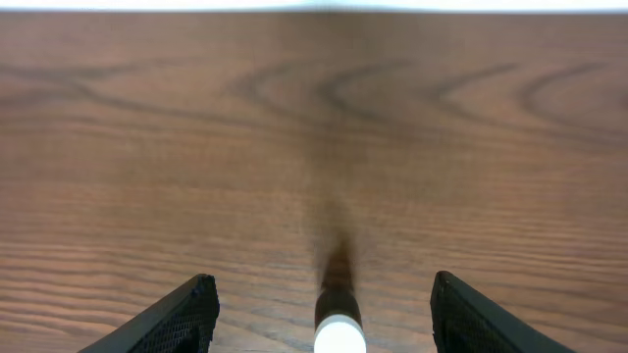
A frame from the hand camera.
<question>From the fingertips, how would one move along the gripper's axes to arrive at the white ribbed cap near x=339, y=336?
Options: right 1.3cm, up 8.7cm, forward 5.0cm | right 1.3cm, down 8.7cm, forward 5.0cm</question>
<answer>right 1.3cm, down 8.7cm, forward 5.0cm</answer>
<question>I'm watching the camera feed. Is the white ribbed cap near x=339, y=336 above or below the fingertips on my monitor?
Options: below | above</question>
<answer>below</answer>
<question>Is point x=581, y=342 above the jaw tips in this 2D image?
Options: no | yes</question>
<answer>no</answer>
